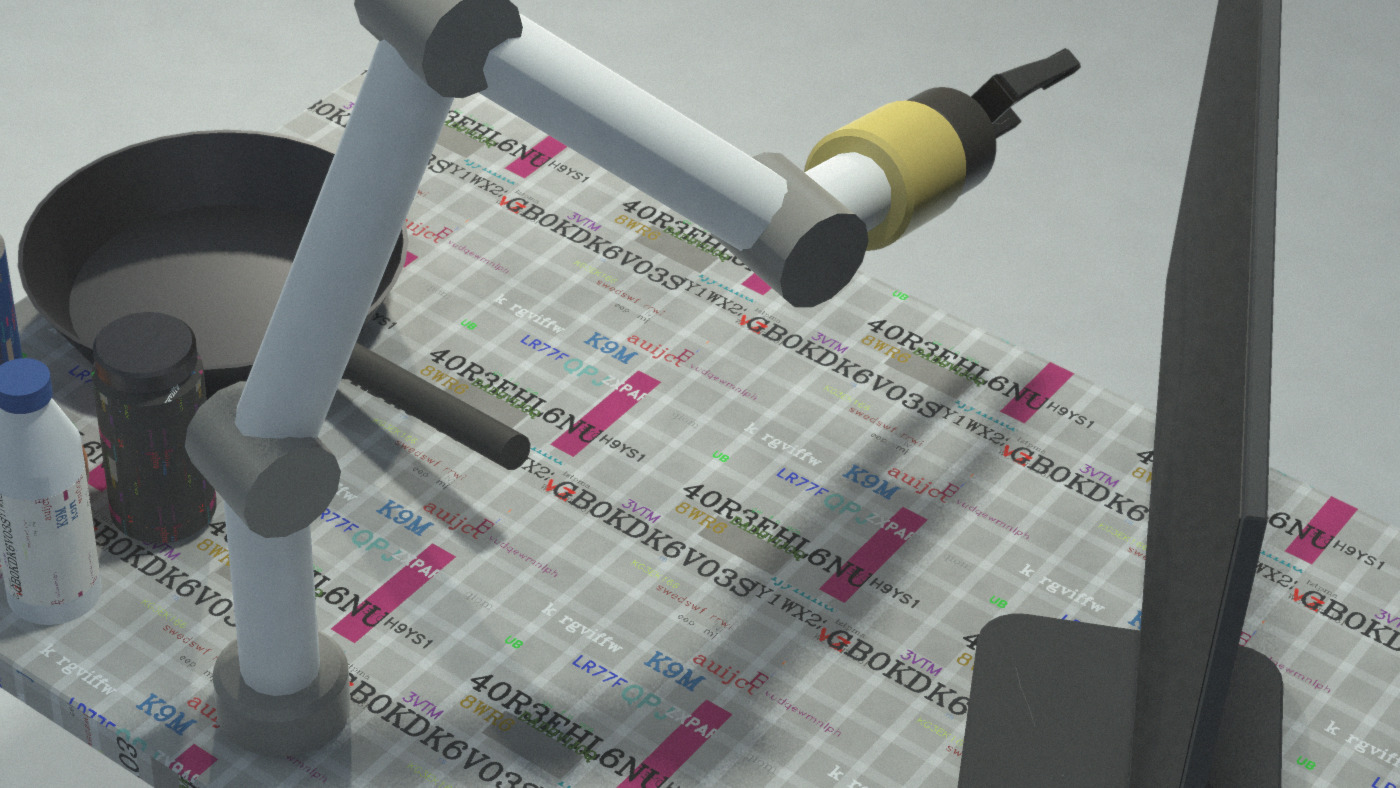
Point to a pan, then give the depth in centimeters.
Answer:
(212, 261), 183.0 centimeters

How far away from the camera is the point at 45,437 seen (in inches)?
59.61

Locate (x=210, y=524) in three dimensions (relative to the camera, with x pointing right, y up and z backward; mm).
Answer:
(-283, -75, -1655)

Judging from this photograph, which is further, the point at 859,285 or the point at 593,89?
the point at 859,285

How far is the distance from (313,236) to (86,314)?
1.534ft

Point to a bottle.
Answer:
(43, 502)

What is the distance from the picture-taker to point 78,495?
154.7 cm

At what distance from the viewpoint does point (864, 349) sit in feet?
5.891

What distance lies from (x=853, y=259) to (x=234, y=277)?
21.68 inches

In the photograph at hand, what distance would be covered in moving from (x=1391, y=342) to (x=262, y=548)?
168.2cm

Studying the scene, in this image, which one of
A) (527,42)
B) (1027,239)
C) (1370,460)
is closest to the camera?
(527,42)

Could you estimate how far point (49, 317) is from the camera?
5.640 ft

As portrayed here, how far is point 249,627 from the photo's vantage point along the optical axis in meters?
1.481

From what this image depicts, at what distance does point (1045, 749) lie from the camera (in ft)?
5.039

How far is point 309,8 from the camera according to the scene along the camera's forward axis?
10.561 ft

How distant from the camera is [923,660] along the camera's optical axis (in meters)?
1.596

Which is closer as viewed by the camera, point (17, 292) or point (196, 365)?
point (196, 365)

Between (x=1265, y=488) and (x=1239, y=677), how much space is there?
60.4cm

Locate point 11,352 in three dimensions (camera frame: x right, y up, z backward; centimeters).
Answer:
(-40.1, 2.4, -166.7)
